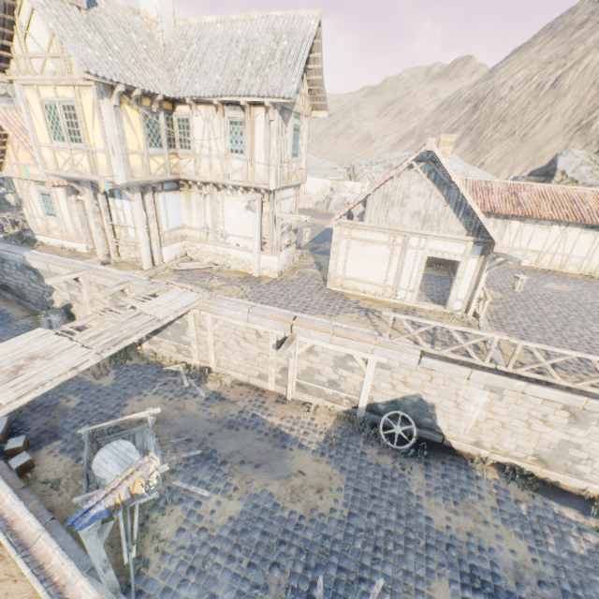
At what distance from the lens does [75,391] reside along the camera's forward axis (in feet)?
37.4

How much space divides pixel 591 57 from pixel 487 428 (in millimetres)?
69505

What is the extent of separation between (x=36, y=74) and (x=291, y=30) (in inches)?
351

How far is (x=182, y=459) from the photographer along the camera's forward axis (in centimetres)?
928

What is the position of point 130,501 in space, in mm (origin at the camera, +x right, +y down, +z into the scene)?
(-3210, 3833, 5691)

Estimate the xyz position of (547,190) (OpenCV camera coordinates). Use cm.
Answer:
(1530, -674, 1852)

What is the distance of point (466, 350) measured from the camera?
9812 mm

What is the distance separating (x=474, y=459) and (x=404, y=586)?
4.78 meters

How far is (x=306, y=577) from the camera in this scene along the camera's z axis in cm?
692

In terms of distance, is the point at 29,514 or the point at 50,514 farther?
the point at 50,514

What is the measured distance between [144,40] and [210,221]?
7.09 m

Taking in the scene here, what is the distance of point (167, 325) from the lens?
12.9 metres

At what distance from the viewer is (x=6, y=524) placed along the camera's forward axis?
15.2 feet

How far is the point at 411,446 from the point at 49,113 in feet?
56.2

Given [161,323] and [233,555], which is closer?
[233,555]

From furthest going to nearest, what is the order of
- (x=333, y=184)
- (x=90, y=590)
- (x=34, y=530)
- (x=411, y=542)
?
1. (x=333, y=184)
2. (x=411, y=542)
3. (x=34, y=530)
4. (x=90, y=590)

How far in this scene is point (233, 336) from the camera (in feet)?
38.8

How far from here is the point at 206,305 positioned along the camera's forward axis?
37.7 feet

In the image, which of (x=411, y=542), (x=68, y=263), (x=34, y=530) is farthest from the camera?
(x=68, y=263)

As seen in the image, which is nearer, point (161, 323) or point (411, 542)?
point (411, 542)

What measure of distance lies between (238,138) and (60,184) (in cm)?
850

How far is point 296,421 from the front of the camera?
10844mm

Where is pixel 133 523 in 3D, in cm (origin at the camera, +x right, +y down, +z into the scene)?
(-424, 572, 765)
